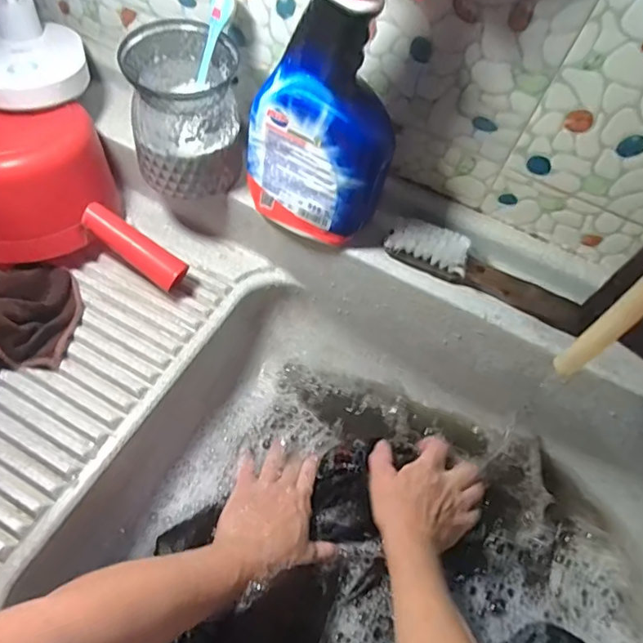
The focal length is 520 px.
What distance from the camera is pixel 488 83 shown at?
16.97 inches

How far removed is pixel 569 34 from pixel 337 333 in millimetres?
356

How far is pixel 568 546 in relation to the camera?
22.24 inches

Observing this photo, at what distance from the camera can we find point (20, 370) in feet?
1.483

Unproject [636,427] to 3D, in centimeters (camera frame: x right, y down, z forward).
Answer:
(29.6, 10.2, 51.7)

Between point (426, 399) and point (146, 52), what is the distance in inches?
18.06

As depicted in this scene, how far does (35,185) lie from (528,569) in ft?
2.016

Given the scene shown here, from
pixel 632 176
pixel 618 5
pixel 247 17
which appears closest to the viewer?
pixel 618 5

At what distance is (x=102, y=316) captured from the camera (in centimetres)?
50.7

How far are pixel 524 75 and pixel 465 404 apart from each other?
33.9 centimetres

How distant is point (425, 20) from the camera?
0.416m

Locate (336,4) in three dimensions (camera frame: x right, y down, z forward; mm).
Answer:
(8, -210, 359)

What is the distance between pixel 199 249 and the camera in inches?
22.92

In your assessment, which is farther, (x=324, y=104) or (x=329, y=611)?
(x=329, y=611)

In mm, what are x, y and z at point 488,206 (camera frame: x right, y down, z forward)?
(156, -109, 518)

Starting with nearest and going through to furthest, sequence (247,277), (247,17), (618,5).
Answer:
(618,5), (247,17), (247,277)

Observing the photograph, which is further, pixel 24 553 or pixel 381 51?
pixel 381 51

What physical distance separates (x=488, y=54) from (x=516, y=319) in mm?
226

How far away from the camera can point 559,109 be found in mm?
423

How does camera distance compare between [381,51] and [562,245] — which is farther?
[562,245]

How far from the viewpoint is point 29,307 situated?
1.500ft

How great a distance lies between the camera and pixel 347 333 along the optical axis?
621 mm

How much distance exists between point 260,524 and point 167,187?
0.341 meters
